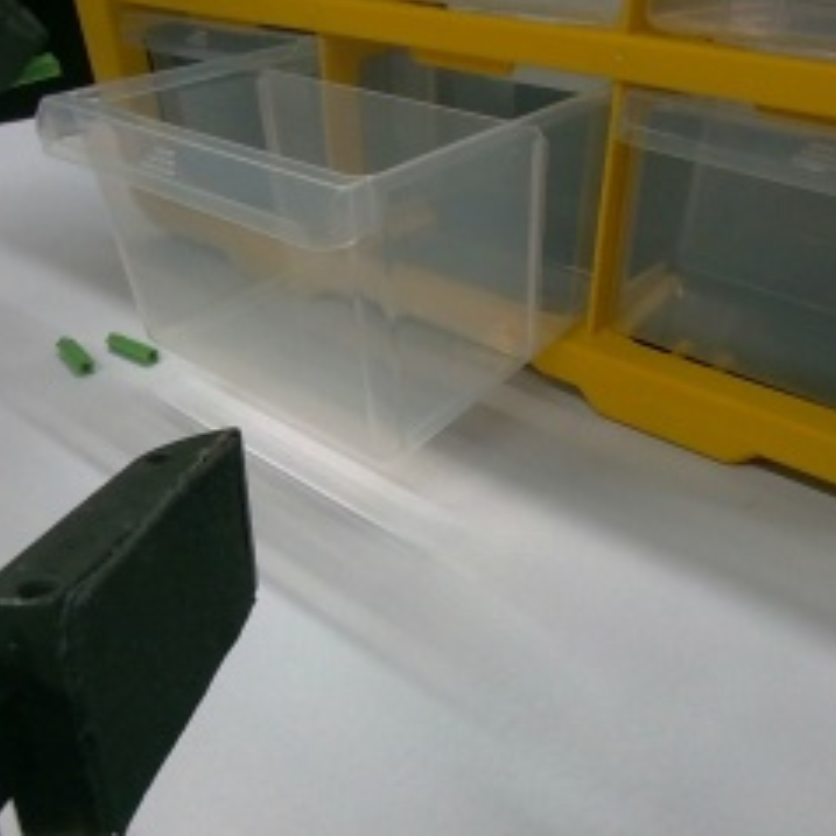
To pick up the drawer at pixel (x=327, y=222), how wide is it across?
5.7 in
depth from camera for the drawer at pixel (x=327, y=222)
6.1 in
